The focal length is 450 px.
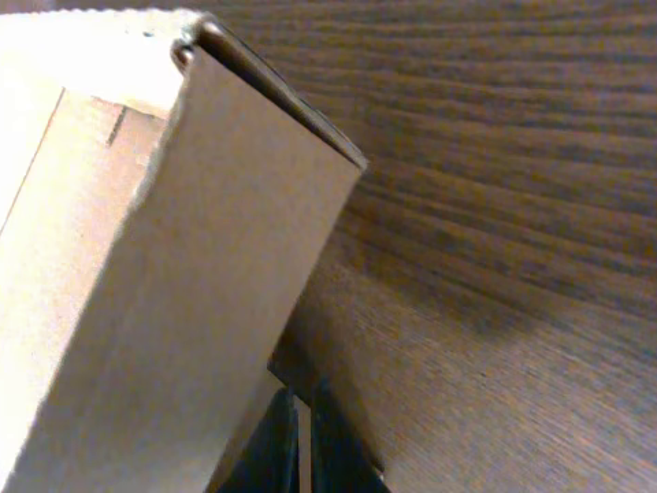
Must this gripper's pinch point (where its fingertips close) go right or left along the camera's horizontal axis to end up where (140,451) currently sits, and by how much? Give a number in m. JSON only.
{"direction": "left", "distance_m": 0.028}

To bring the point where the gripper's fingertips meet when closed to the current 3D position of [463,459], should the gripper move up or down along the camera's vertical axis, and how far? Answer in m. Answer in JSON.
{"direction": "down", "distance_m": 0.021}

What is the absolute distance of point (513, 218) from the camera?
86mm

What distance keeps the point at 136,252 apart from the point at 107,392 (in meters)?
0.024

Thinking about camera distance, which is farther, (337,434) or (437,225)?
(437,225)

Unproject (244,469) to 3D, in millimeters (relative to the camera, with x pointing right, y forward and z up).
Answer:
(-12, 61, -31)

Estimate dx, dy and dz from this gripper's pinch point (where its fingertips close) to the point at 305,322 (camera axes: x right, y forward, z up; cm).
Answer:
(-0.3, 6.3, 0.8)

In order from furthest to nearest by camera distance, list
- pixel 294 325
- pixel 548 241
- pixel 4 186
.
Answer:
pixel 4 186 > pixel 294 325 > pixel 548 241

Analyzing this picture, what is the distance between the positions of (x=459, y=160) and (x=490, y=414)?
6.0 centimetres

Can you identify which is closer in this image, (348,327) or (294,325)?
(348,327)

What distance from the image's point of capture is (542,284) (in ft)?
0.281

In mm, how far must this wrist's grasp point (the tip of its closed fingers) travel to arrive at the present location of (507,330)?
46

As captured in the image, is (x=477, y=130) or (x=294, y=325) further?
(x=294, y=325)

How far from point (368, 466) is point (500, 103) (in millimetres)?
65

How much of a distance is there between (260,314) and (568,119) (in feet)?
0.203

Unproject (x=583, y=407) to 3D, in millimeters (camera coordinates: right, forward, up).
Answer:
(49, 87, -31)

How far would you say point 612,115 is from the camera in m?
0.069

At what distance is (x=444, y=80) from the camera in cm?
8.8

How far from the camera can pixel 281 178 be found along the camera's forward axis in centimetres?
7.4

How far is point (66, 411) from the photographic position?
2.56 inches

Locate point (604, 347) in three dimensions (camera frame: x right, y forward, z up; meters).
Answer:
(0.049, 0.081, -0.018)

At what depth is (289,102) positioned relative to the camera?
70mm

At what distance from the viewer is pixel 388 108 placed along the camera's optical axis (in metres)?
0.101

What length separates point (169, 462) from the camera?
0.268ft

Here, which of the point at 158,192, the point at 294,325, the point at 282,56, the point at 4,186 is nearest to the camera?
the point at 158,192

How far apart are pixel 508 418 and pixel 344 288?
55 millimetres

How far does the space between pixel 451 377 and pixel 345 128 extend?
0.222 ft
